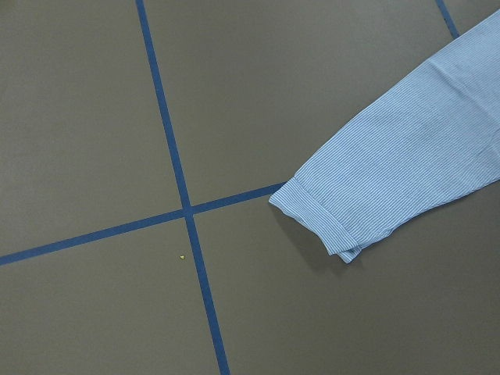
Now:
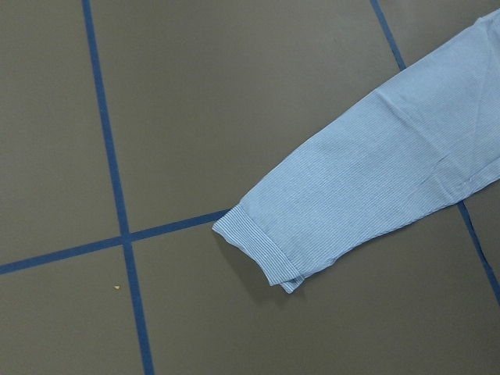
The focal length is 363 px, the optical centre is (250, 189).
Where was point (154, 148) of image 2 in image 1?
[209, 125]
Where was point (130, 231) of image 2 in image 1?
[191, 204]
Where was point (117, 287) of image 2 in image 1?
[182, 257]
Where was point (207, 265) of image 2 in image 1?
[265, 236]
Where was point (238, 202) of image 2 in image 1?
[293, 175]
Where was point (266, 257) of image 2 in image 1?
[323, 227]
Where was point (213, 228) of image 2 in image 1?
[270, 201]
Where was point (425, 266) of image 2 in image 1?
[484, 236]
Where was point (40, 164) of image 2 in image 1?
[104, 143]
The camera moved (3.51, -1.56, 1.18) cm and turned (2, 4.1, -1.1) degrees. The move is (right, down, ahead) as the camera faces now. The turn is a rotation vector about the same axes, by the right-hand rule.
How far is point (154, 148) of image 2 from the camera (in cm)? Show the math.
Same point in image 1: (209, 125)
Lens distortion: small
Corrected for the turn = (209, 125) rotated by (-2, -4.1, 1.1) degrees = (184, 136)
Shift in x = 184 − 154 = 30 px
Pixels from centre = 184 − 250 = -66 px
Depth = (focal length × move right − pixels from centre × move ahead) ÷ shift = (363 × 3.51 − (-66) × 1.18) ÷ 30 = (1274.13 − (-77.88)) ÷ 30 = 1352.01 ÷ 30 = 45.1 cm
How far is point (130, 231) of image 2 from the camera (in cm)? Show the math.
Same point in image 1: (191, 204)
Lens distortion: small
Corrected for the turn = (191, 204) rotated by (-2, -4.1, 1.1) degrees = (163, 216)
Shift in x = 163 − 130 = 33 px
Pixels from centre = 163 − 250 = -87 px
Depth = (focal length × move right − pixels from centre × move ahead) ÷ shift = (363 × 3.51 − (-87) × 1.18) ÷ 33 = (1274.13 − (-102.66)) ÷ 33 = 1376.79 ÷ 33 = 41.7 cm
